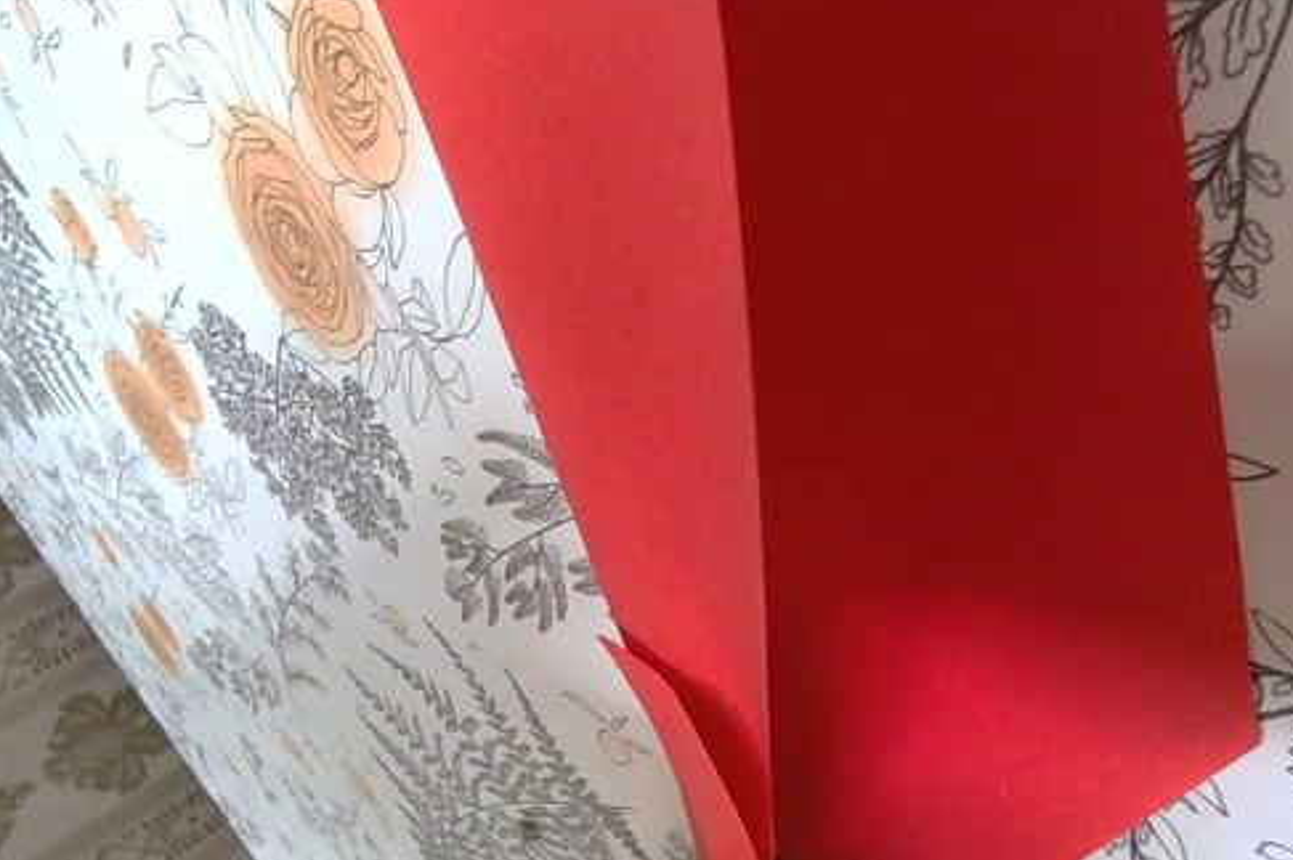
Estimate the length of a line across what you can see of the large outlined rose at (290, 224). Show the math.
Actual size: about 4.1 cm
Edges: (242, 115), (348, 356)
Size in pixels = sqrt((348 - 242)^2 + (356 - 115)^2) = 263 px
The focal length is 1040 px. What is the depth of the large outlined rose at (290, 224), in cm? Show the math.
Depth = focal length * actual size / size in pixels = 1040 * 4.1 / 263 = 16.2 cm
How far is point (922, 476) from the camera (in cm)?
9.2
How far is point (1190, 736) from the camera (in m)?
0.097
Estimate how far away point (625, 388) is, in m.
0.128
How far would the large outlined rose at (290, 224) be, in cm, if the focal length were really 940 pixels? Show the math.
Depth = focal length * actual size / size in pixels = 940 * 4.1 / 263 = 14.7 cm
